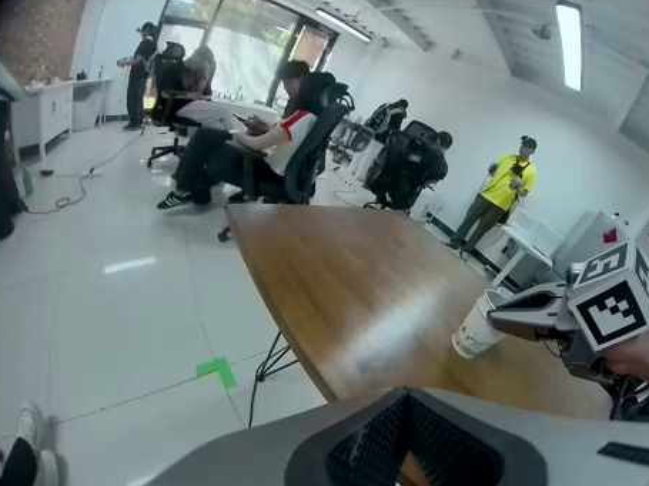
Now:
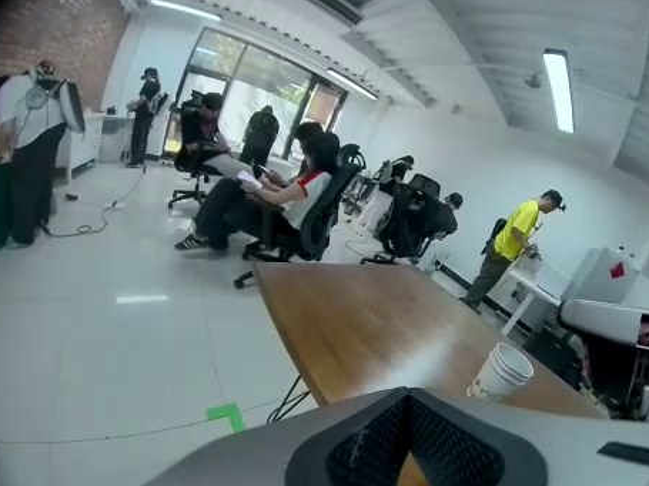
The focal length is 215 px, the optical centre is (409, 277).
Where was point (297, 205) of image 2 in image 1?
[280, 150]
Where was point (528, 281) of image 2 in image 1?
[520, 238]
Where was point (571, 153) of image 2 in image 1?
[575, 112]
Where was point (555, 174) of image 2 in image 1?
[557, 132]
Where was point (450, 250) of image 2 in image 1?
[442, 201]
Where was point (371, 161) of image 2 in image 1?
[361, 104]
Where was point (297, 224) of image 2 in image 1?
[280, 170]
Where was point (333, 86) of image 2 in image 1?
[322, 27]
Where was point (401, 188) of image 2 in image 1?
[396, 136]
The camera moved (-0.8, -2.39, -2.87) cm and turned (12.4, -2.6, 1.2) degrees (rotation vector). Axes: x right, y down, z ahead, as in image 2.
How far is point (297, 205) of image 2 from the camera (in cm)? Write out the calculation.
In image 1: (280, 150)
Lens distortion: too large to triangulate
Depth ~ 112.0 cm
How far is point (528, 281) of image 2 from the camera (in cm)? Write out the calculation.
In image 1: (520, 238)
Lens distortion: too large to triangulate
Depth ~ 207.7 cm
